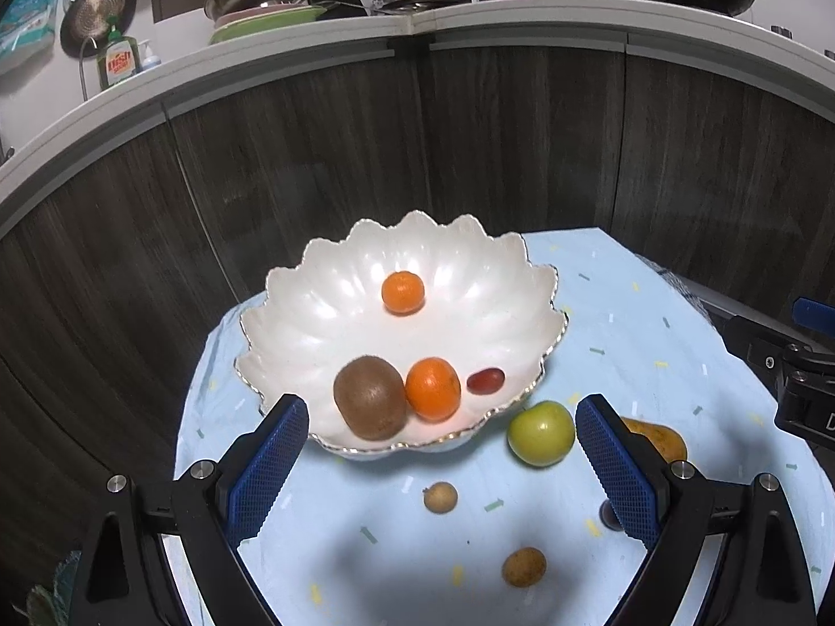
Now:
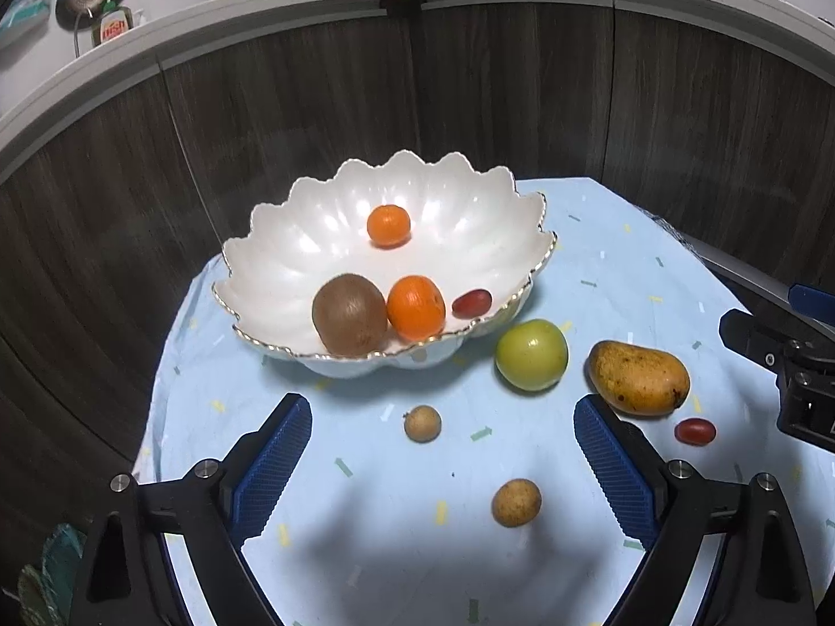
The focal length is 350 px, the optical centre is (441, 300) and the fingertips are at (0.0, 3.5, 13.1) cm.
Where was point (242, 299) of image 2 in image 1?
[263, 372]
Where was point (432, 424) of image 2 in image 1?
[449, 499]
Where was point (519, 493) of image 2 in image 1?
[526, 561]
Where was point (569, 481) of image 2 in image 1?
[572, 544]
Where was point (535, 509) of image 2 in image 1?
[541, 574]
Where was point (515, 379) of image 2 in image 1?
[525, 455]
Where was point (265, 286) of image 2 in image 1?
[284, 354]
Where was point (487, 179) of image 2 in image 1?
[499, 247]
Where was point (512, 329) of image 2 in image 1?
[524, 411]
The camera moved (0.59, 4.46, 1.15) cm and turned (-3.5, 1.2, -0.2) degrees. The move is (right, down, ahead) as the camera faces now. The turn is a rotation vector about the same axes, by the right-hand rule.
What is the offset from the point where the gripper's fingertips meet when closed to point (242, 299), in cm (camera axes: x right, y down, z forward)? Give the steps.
Same point in image 1: (263, 372)
Lens distortion: too large to triangulate
Depth by eye ~ 24.5 cm
Right of the camera ~ -15.8 cm
Down from the camera ~ -0.1 cm
Offset = (right, down, depth) - fingertips = (-15.8, -0.1, 24.5) - (0.0, 3.5, 13.1) = (-15.8, -3.6, 11.4) cm
Between the fingers? no
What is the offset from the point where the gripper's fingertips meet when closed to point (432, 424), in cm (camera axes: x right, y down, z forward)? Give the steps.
Same point in image 1: (449, 499)
Lens distortion: too large to triangulate
Depth by eye ~ 20.1 cm
Right of the camera ~ -0.6 cm
Down from the camera ~ 7.4 cm
Offset = (right, down, depth) - fingertips = (-0.6, 7.4, 20.1) - (0.0, 3.5, 13.1) = (-0.6, 3.9, 7.0) cm
Between the fingers? no
